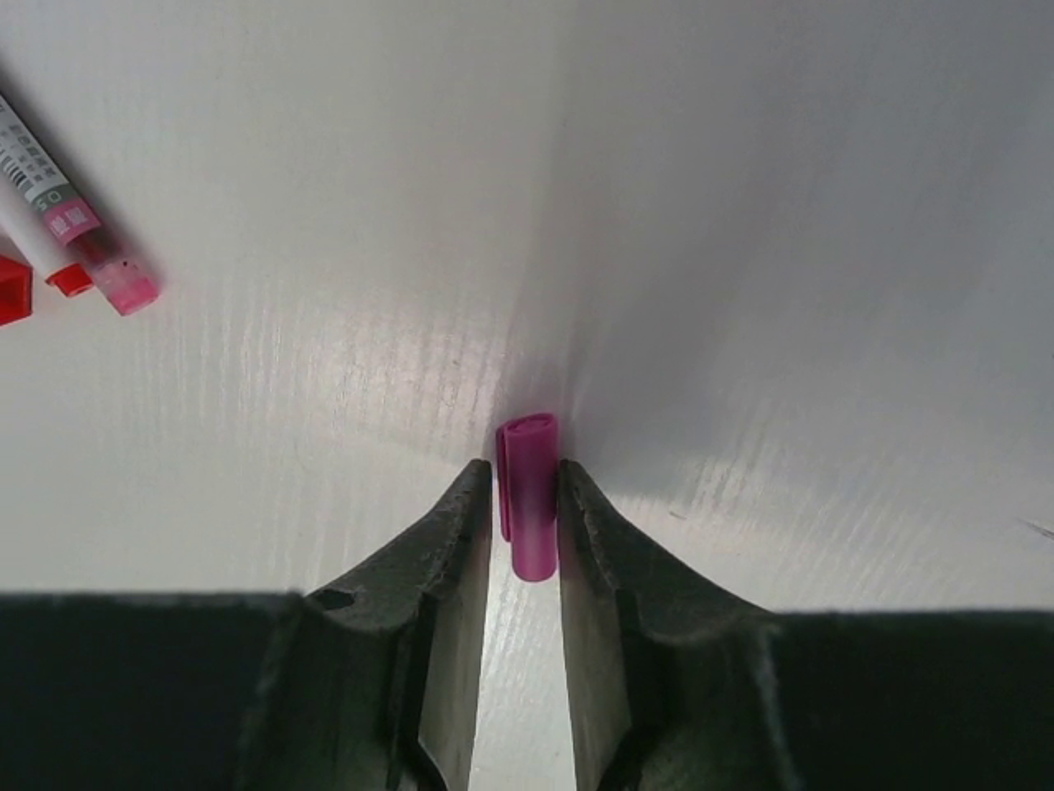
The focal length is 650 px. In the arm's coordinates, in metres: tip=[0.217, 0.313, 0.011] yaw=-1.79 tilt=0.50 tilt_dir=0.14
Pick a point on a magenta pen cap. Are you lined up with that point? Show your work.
Magenta pen cap: pixel (531, 478)
Spot straight below the gripper: (524, 468)
Offset right in the image ≈ 0.003 m
Offset up in the image ≈ 0.002 m
Image right, in the arm's axes = (cos(yaw), sin(yaw)) = (cos(-1.79), sin(-1.79)) = (-0.217, -0.976)
Image up, in the arm's axes = (-sin(yaw), cos(yaw)) = (0.976, -0.217)
Move = offset right × image right + offset up × image up = 0.003 × (-0.217, -0.976) + 0.002 × (0.976, -0.217) = (0.001, -0.003) m
New position = tip + move = (0.217, 0.313) + (0.001, -0.003) = (0.218, 0.310) m
Distance to move = √(0.001² + (-0.003)²) = 0.003 m
Lined up (within 0.02 m)? 0.003 < 0.02, so yes
